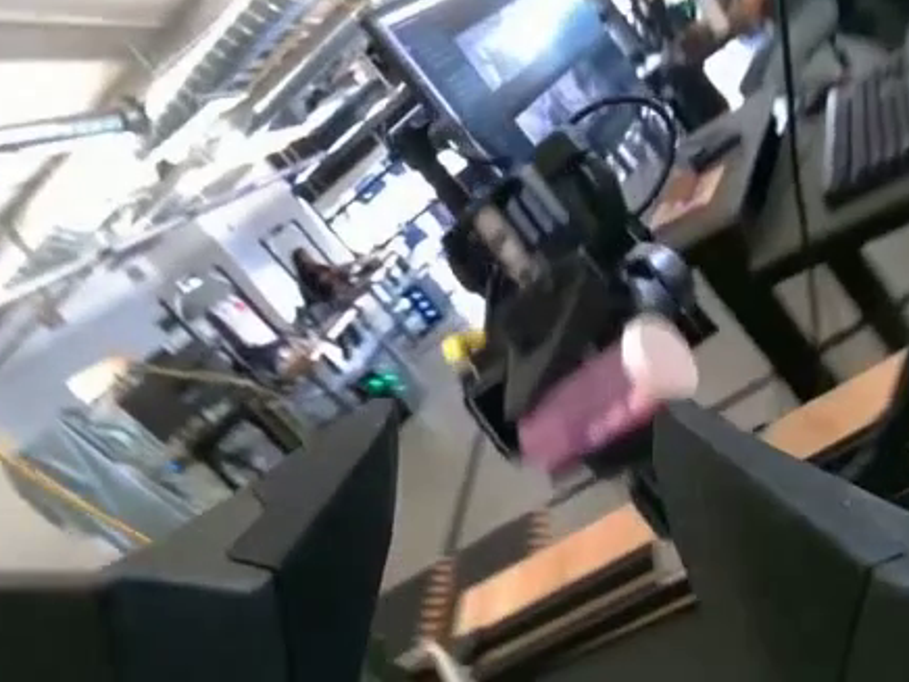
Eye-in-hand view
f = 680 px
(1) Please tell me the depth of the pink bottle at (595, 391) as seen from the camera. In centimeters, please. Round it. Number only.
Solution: 25
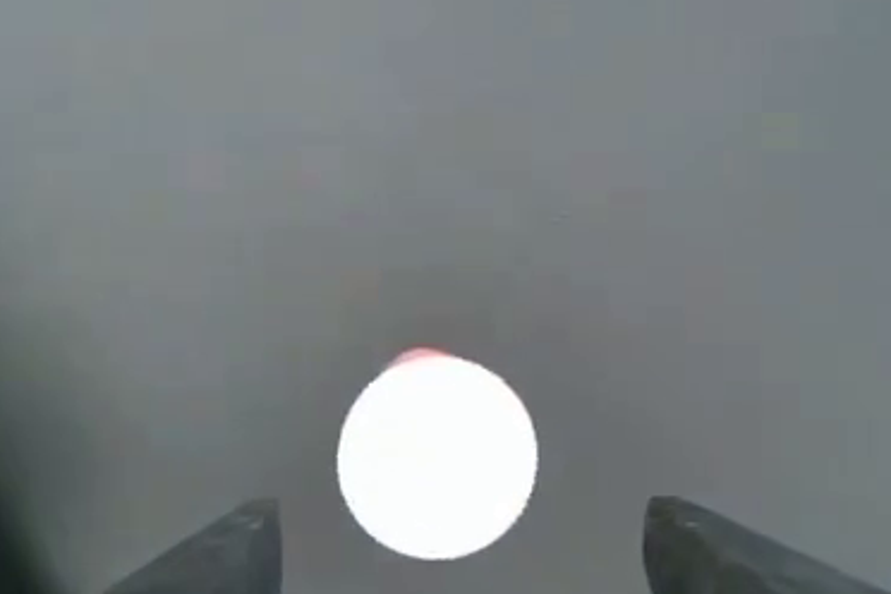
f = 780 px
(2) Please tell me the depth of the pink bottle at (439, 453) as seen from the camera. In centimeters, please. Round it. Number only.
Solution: 10
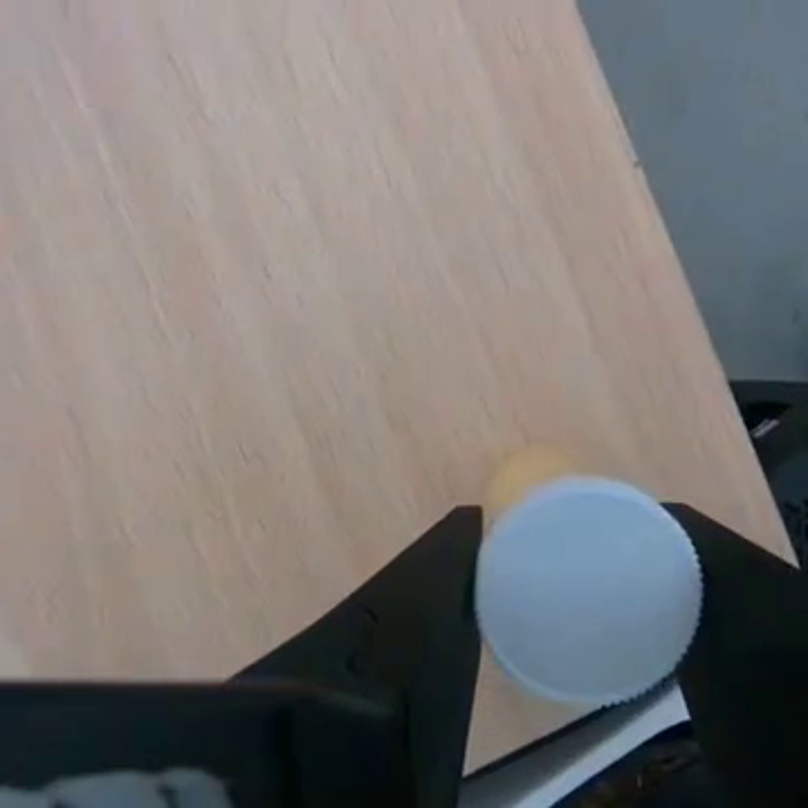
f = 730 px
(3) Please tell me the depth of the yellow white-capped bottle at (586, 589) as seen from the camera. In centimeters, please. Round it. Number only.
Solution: 8
